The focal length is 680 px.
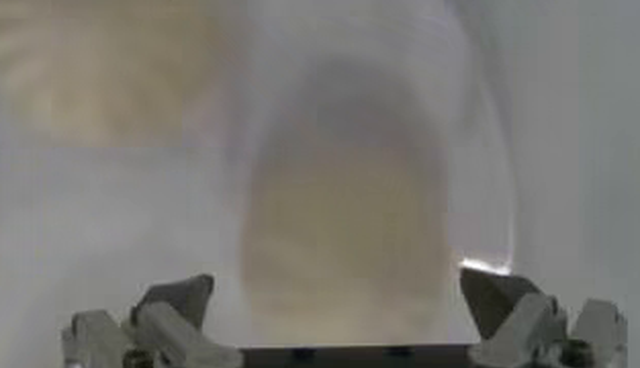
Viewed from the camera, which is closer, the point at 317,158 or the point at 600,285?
the point at 317,158

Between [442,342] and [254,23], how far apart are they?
0.149 meters

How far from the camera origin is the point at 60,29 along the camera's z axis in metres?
0.239

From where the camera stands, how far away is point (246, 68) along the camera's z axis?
0.844 ft

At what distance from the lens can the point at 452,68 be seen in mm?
264

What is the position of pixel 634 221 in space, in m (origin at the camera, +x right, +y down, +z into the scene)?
(0.147, 0.017, 0.315)

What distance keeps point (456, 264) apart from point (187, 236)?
109 mm

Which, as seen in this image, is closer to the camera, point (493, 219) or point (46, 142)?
point (46, 142)

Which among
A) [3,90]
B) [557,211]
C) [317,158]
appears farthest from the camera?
[557,211]

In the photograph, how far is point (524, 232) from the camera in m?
0.300

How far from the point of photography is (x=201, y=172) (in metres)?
0.259

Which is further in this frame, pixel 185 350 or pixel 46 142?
pixel 46 142

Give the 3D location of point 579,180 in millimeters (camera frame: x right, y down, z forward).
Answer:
(118, -2, 306)

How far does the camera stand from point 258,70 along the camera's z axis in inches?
10.17

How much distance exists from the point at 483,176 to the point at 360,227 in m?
0.054

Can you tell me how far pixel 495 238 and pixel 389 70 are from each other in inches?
3.19

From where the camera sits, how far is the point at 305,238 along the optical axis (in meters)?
0.270

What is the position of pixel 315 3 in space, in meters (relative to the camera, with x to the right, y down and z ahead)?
(-0.002, -0.070, 0.256)

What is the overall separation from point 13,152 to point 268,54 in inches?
3.93

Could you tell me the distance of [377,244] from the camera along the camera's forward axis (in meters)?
0.275

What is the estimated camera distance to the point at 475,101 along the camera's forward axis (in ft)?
0.876

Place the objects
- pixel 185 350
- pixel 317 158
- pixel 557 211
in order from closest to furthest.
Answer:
pixel 185 350 → pixel 317 158 → pixel 557 211

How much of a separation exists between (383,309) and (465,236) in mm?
45
